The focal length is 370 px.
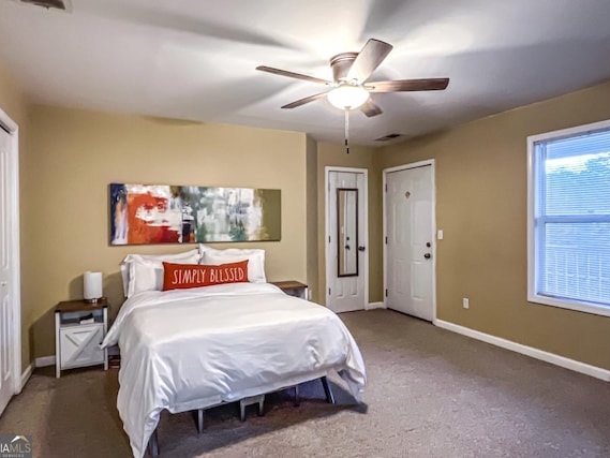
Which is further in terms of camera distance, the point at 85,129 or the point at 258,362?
the point at 85,129

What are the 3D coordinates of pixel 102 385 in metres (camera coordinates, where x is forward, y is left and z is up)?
(3.03, 1.65, -1.27)

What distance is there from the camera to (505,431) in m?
2.31

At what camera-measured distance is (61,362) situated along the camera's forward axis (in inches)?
126

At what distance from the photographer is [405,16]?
200 centimetres

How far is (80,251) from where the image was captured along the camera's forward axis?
3625mm

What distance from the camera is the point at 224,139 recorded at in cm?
423

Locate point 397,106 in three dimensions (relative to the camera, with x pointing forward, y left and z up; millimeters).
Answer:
(3586, -892, 1183)

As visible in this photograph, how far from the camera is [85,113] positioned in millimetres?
3628

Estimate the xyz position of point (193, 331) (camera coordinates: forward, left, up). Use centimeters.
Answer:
(222, 67, -61)

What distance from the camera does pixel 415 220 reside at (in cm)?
501

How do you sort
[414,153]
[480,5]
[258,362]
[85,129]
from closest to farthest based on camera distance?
[480,5], [258,362], [85,129], [414,153]

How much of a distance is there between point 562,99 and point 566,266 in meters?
1.50

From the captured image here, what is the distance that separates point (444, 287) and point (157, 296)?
330 centimetres

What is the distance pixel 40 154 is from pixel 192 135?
4.64ft

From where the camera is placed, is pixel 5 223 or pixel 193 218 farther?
pixel 193 218

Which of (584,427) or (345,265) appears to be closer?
(584,427)

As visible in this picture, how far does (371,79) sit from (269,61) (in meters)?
0.83

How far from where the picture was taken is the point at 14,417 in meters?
2.51

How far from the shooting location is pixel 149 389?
2008 mm

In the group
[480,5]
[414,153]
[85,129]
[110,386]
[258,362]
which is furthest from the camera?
[414,153]

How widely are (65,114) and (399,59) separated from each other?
3104 millimetres

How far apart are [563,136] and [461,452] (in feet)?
9.20
